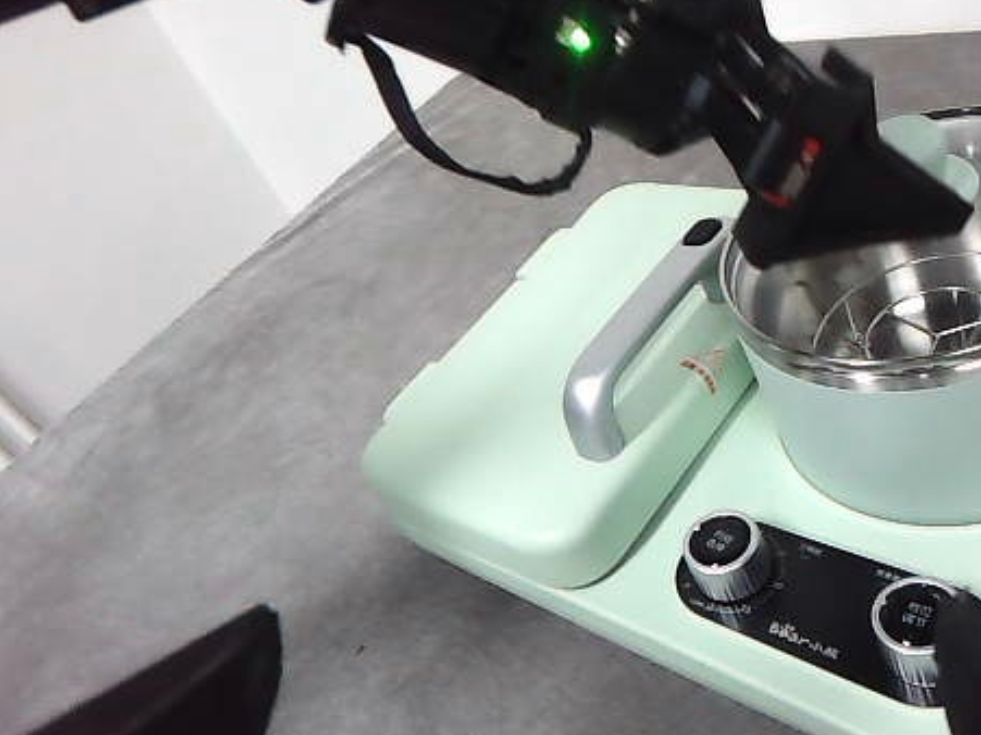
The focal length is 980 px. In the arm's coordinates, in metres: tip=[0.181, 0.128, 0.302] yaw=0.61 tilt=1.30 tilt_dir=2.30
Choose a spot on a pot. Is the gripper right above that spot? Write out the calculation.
Pot: at (953, 379)
Going straight down, the gripper lands: below the picture
Offset right in the picture ≈ 0.069 m
Offset up in the picture ≈ 0.190 m
Picture right, in the arm's axes = (cos(yaw), sin(yaw)) = (cos(0.61), sin(0.61)) = (0.820, 0.573)
Picture up, in the arm's axes = (-sin(yaw), cos(yaw)) = (-0.573, 0.820)
Move = offset right × picture right + offset up × picture up = 0.069 × (0.820, 0.573) + 0.190 × (-0.573, 0.820) = (-0.052, 0.195) m
New position = tip + move = (0.181, 0.128) + (-0.052, 0.195) = (0.129, 0.323) m
Distance to move = √((-0.052)² + 0.195²) = 0.202 m
Lined up (within 0.02 m)? 0.202 ≥ 0.02, so no
